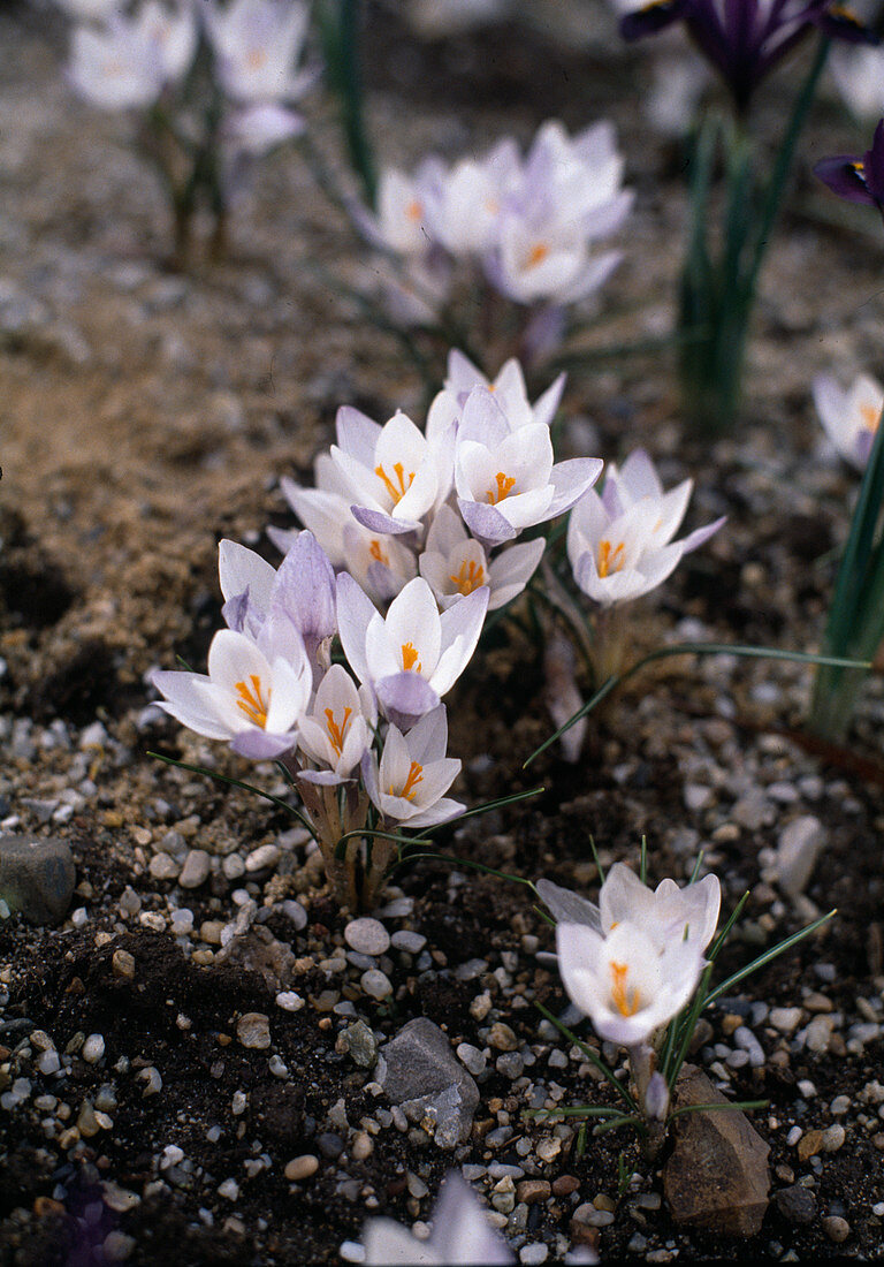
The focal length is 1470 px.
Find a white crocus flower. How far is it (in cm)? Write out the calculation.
Position in the image: (512, 472)
Opposite edges: (459, 426), (559, 514)
Apparent size = √((559 - 459)² + (514 - 426)²) = 133 px
Physical size ≈ 3.8 cm
Distance = focal length · physical size / apparent size = 1470 · 3.8 / 133 = 42.0 cm
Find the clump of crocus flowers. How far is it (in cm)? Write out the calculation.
Position in the image: (505, 232)
Opposite edges: (399, 270), (630, 191)
Apparent size = √((630 - 399)² + (270 - 191)²) = 244 px
Physical size ≈ 9.4 cm
Distance = focal length · physical size / apparent size = 1470 · 9.4 / 244 = 56.6 cm
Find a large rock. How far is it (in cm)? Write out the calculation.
Position in the image: (716, 1163)
Opposite edges: (692, 1066), (733, 1236)
Apparent size = √((733 - 692)² + (1236 - 1066)²) = 175 px
Physical size ≈ 4.8 cm
Distance = focal length · physical size / apparent size = 1470 · 4.8 / 175 = 40.3 cm
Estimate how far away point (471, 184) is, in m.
0.551
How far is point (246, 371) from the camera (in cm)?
64.8
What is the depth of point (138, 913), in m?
0.444
